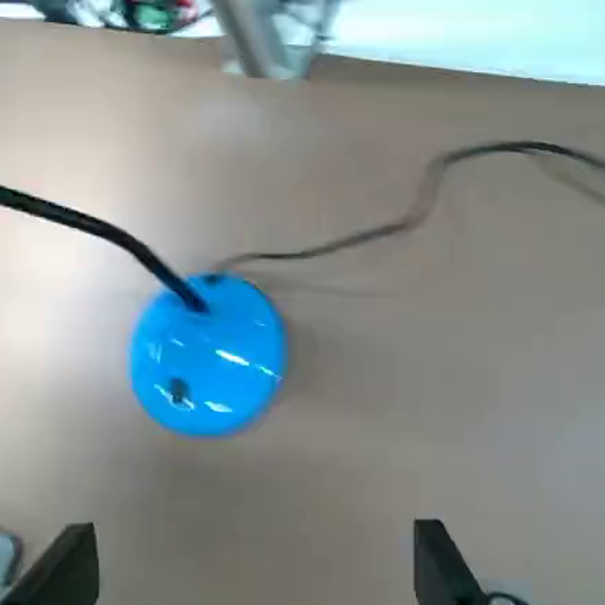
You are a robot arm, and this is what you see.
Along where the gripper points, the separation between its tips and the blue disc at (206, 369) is 26.4 cm.
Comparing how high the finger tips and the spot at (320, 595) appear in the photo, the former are higher.
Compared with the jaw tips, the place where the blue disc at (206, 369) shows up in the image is higher.
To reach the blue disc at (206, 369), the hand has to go left.
